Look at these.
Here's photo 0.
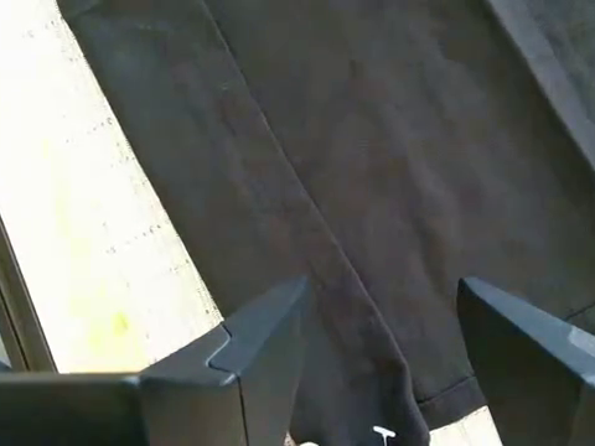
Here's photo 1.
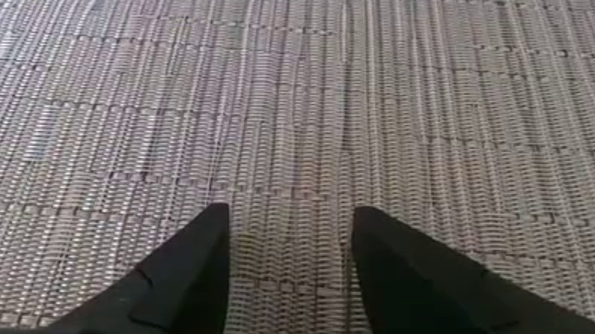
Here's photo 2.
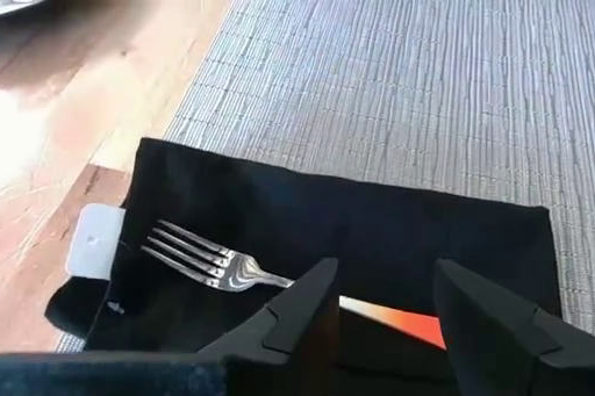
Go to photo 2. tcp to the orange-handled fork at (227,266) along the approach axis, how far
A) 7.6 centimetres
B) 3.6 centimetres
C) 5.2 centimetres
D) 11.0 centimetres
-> A
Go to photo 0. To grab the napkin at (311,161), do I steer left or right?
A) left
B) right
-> A
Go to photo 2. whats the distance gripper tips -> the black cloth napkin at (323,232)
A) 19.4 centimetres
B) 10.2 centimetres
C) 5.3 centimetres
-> B
